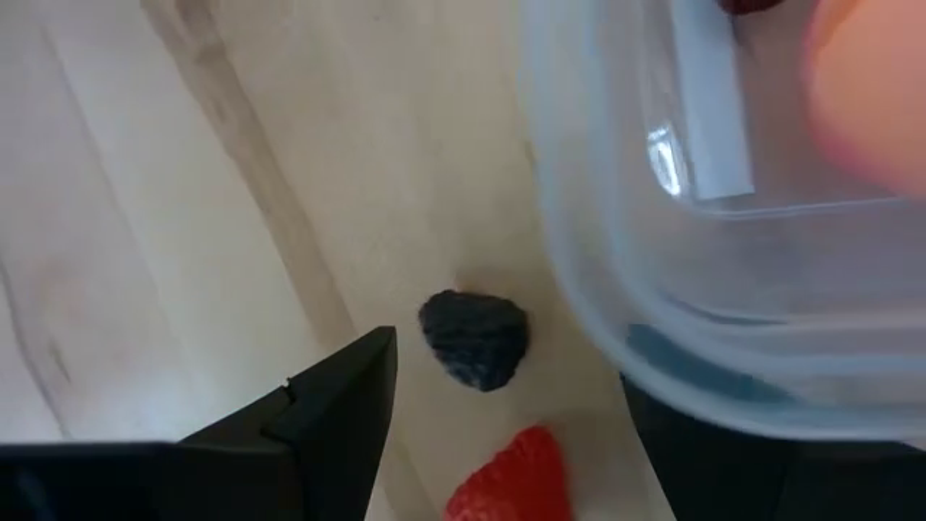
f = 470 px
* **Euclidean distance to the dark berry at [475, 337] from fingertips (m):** 0.009
